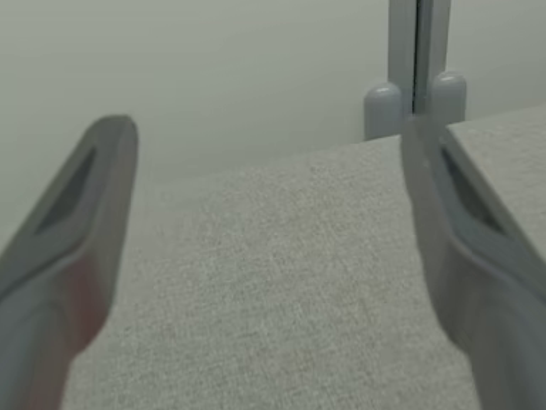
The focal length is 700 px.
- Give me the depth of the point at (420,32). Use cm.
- 66.8 cm
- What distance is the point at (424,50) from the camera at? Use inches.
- 26.7 in
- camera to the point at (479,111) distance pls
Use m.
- 0.728 m
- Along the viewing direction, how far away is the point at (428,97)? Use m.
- 0.708 m
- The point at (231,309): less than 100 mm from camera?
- no
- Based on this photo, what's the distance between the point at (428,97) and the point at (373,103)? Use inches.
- 2.5 in
